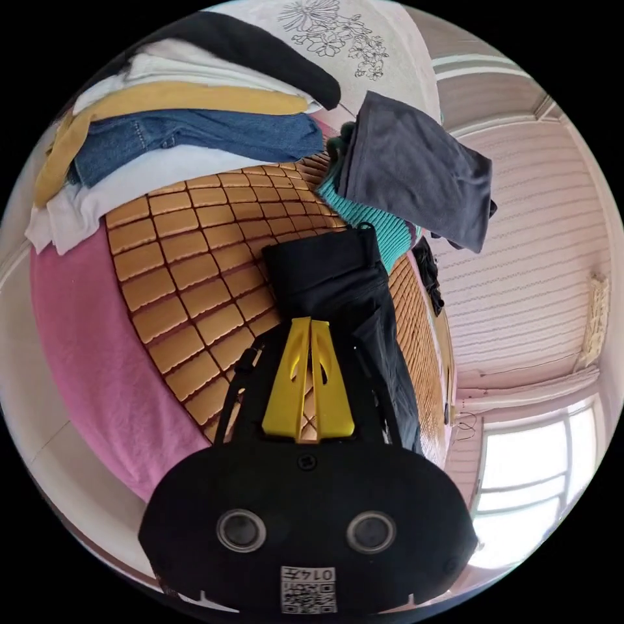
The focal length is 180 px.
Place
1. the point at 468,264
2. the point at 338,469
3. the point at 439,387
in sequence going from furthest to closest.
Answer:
the point at 468,264, the point at 439,387, the point at 338,469

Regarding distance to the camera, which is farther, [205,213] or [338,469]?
[205,213]

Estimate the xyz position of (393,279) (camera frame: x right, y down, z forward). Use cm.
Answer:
(23.6, -11.4, 50.2)

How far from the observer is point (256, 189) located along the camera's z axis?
19.6 cm

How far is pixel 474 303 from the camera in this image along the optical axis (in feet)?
4.970

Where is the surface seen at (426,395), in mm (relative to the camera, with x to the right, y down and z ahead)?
(455, 308, 615)

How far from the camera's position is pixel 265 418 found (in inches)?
2.50

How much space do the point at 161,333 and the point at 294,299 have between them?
0.123 m

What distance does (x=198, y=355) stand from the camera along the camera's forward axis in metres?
0.127

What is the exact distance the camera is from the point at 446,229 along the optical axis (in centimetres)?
28.3

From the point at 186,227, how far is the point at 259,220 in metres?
0.089

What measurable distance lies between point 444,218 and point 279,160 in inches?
12.37

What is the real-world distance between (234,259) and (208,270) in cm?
3.0

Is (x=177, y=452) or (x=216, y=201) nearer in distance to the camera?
(x=177, y=452)

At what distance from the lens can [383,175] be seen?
9.78 inches

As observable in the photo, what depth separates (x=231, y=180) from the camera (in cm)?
17.0

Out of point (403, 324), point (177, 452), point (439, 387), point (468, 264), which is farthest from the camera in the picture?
point (468, 264)

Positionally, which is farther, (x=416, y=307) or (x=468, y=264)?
(x=468, y=264)

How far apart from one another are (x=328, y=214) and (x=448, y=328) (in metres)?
2.117

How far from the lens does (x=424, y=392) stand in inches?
23.23

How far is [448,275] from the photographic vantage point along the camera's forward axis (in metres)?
1.578

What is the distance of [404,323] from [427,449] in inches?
25.34

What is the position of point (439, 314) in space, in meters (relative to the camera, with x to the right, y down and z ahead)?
(0.909, -0.032, 1.143)
